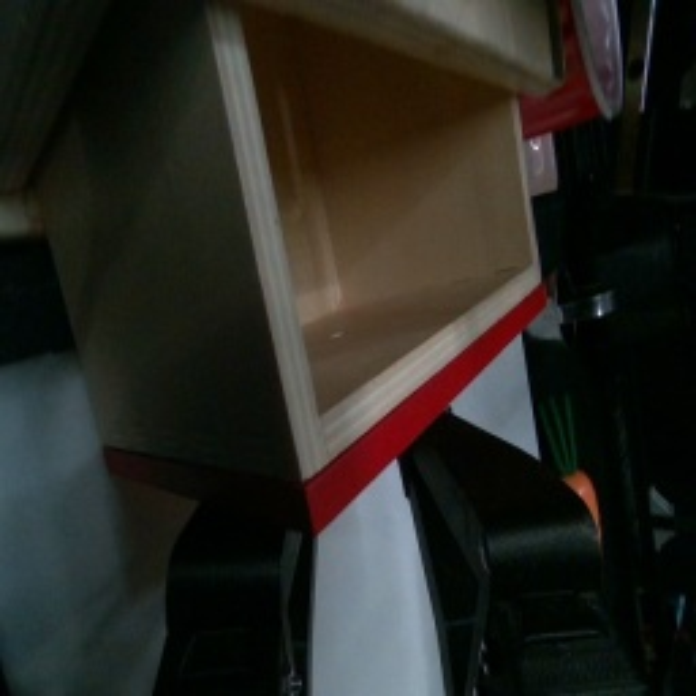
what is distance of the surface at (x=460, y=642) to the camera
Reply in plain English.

It's 10.0cm away.

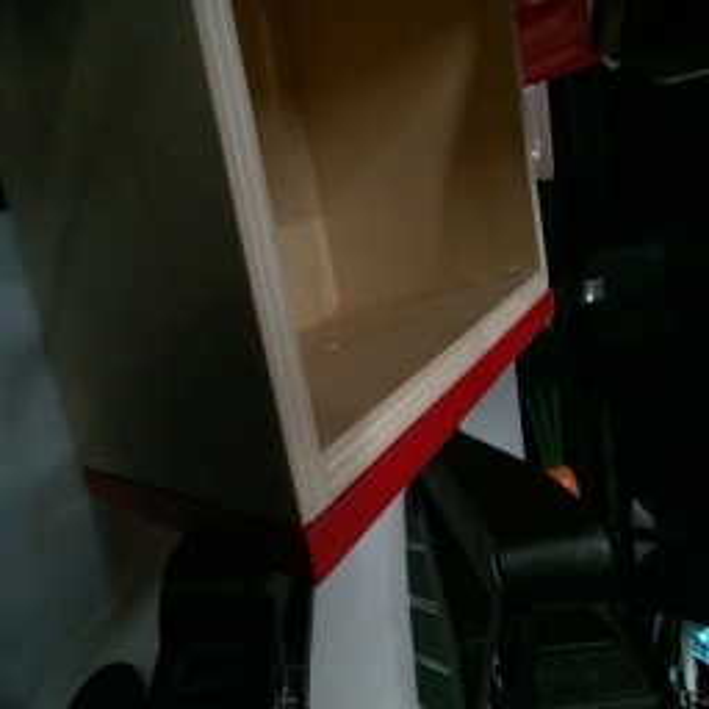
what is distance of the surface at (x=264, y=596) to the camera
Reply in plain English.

It's 7.0cm away.

